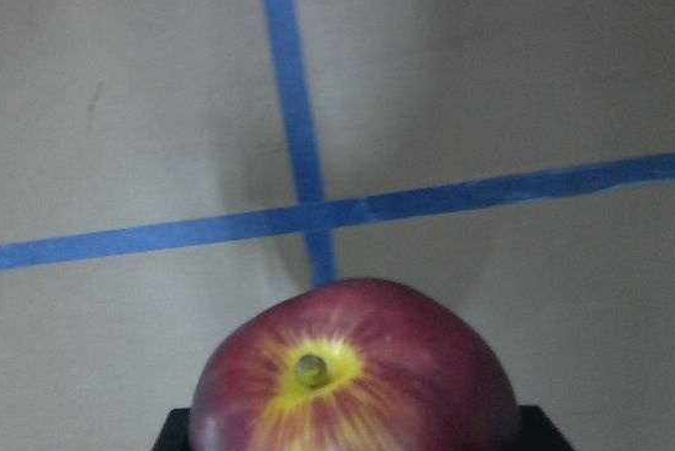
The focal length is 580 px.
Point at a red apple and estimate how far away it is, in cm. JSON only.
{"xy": [355, 400], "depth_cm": 11.7}
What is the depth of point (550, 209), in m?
0.190
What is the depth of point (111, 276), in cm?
21.5
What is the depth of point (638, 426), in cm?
21.3
